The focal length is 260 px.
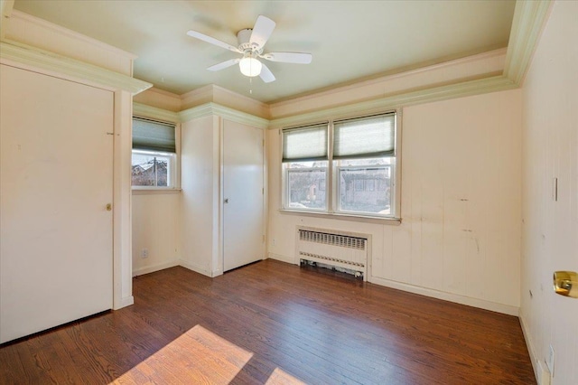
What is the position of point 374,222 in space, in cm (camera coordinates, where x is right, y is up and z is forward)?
(109, -39, 335)

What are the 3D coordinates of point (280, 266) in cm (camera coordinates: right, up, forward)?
(-13, -114, 406)

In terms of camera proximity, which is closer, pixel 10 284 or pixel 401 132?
pixel 10 284

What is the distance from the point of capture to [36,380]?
1685 millimetres

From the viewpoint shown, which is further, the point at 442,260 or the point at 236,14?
the point at 442,260

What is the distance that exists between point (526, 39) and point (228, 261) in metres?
3.79

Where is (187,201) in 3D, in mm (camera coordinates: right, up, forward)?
(-1512, -141, 3910)

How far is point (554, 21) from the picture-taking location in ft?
4.55

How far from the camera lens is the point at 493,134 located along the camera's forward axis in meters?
2.59

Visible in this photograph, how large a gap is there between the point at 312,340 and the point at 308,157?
2.52 m

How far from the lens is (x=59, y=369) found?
5.90 feet

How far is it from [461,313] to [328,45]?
293 centimetres

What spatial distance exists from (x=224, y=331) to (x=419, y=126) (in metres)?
2.94

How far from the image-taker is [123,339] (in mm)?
2141

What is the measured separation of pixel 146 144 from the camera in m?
3.59

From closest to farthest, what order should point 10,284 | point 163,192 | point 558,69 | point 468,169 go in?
point 558,69 < point 10,284 < point 468,169 < point 163,192

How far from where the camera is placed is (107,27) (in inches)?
89.2

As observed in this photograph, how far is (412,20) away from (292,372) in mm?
2831

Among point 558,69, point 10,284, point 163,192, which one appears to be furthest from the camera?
point 163,192

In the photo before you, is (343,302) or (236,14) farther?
(343,302)

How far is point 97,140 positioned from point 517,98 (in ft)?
13.1

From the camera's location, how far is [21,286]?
210 centimetres

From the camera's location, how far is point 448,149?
2.84 metres
